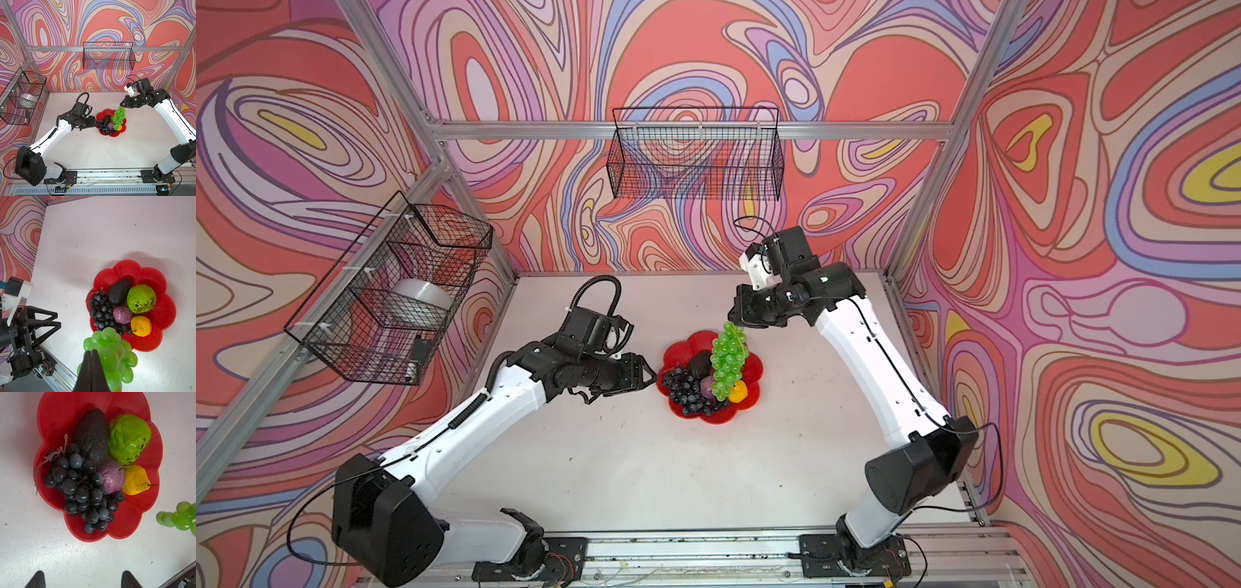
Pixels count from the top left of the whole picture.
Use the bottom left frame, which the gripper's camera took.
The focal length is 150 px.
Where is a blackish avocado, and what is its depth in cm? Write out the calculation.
Position in the image: (91, 435)
Opposite edges: (78, 423), (107, 444)
Size in the image = √((107 − 78)² + (444 − 423)²) = 36 px
True size ≈ 5.3 cm
Depth = focal length × true size / size in the image = 150 × 5.3 / 36 = 22.1 cm
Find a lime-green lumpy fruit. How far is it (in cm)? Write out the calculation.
Position in the image: (129, 438)
Opposite edges: (109, 425), (143, 450)
Size in the image = √((143 − 109)² + (450 − 425)²) = 42 px
True size ≈ 6.8 cm
Depth = focal length × true size / size in the image = 150 × 6.8 / 42 = 24.3 cm
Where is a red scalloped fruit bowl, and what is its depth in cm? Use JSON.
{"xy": [90, 394], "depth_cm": 23.7}
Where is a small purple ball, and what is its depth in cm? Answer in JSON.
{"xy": [113, 477], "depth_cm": 23.9}
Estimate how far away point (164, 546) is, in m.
0.408
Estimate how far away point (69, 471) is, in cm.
19.5
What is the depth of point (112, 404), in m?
0.267
